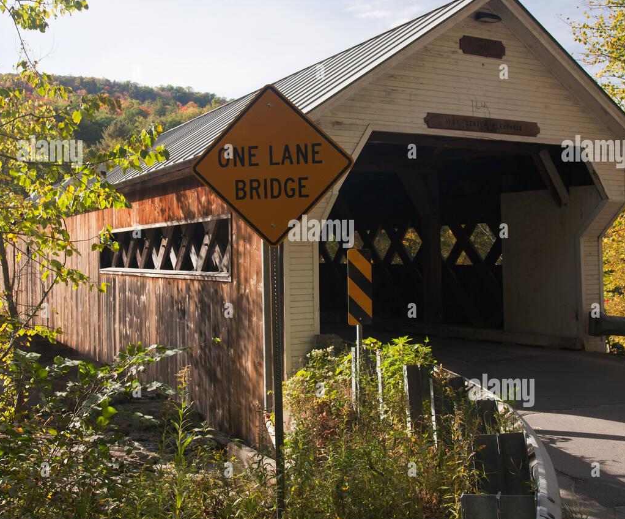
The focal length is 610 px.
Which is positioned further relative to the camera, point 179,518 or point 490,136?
point 490,136

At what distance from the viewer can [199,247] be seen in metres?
10.0

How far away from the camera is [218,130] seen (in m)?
10.5

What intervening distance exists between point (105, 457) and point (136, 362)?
2.26 feet

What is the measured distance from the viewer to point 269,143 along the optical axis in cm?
379

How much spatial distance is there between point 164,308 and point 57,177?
456 cm

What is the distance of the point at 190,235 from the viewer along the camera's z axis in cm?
944

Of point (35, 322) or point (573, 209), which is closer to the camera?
point (573, 209)

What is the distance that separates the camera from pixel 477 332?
1242 cm

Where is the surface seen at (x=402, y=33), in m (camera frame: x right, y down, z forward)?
(1.38, -3.47, 9.41)

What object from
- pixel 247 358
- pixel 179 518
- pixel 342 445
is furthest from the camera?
pixel 247 358

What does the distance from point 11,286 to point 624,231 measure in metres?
16.5

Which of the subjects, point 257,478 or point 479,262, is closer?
point 257,478

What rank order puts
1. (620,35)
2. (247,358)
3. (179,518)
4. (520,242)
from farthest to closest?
(620,35) → (520,242) → (247,358) → (179,518)

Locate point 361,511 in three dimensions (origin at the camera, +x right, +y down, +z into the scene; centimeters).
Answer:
(30, 151, 368)

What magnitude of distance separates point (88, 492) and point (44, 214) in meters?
3.09

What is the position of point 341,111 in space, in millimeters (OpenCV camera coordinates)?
(371, -1886, 7790)

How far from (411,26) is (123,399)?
880 cm

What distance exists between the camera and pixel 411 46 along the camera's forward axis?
319 inches

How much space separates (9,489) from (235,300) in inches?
178

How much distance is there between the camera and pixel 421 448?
4.33m

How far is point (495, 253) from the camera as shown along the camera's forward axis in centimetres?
1271

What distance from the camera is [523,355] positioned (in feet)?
33.1
